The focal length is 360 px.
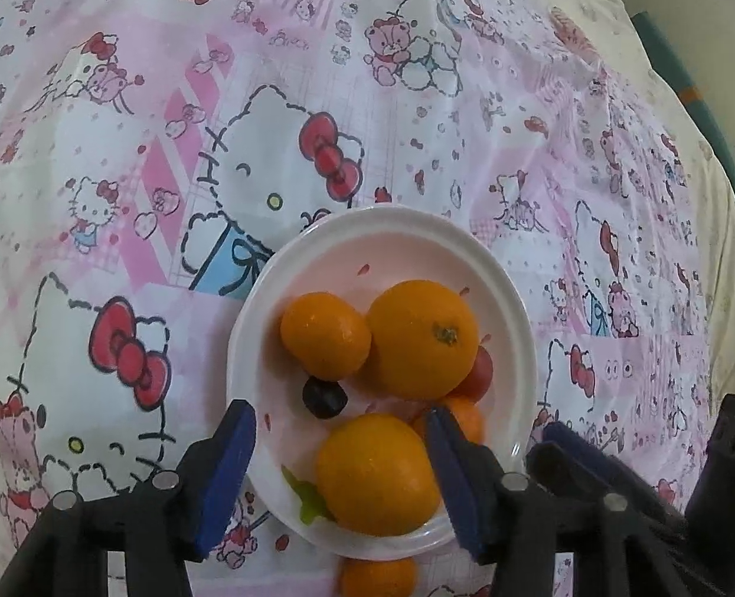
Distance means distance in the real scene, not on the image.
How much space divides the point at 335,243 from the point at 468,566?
235mm

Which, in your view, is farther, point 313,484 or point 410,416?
point 410,416

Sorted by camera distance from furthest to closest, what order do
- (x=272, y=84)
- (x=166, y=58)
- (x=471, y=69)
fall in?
(x=471, y=69)
(x=272, y=84)
(x=166, y=58)

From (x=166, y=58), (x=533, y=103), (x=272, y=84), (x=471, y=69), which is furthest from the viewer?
(x=533, y=103)

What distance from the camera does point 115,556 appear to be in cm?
10.4

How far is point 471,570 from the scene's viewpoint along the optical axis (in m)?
0.20

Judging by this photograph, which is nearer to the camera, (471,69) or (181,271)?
(181,271)

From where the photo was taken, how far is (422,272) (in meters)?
0.22

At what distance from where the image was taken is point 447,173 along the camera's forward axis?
0.24 m

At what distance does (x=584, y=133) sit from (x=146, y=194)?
45.3 centimetres

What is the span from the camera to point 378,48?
0.24 m

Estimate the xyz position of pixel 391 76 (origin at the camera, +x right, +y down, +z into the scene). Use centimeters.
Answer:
(2.2, -17.0, 24.2)

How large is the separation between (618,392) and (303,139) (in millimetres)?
366

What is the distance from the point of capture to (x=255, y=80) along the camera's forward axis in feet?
0.62

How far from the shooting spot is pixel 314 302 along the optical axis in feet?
0.53

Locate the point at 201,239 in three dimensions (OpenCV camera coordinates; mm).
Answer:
(-79, -29, 159)

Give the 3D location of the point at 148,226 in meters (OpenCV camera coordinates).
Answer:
(-0.099, -0.035, 0.143)

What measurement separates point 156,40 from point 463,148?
22.5 centimetres

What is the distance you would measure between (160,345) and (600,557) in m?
0.17

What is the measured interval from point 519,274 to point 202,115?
0.24 m

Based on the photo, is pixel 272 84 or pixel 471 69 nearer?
pixel 272 84

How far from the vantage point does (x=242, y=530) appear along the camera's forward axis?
143mm

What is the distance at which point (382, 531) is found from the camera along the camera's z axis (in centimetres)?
14.3
